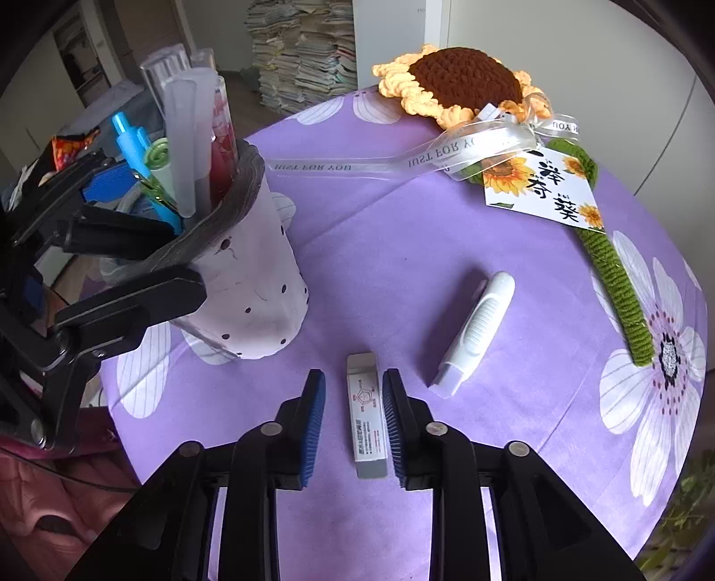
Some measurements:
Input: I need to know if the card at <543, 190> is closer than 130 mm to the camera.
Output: No.
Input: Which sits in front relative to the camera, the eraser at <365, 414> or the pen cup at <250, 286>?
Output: pen cup
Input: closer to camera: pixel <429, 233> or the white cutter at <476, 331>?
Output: white cutter at <476, 331>
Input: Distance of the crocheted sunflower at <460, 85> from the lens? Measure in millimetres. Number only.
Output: 190
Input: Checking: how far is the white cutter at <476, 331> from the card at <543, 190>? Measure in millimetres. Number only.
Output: 137
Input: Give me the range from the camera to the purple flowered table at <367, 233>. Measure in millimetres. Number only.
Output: 183
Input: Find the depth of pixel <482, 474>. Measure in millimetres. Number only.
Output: 64
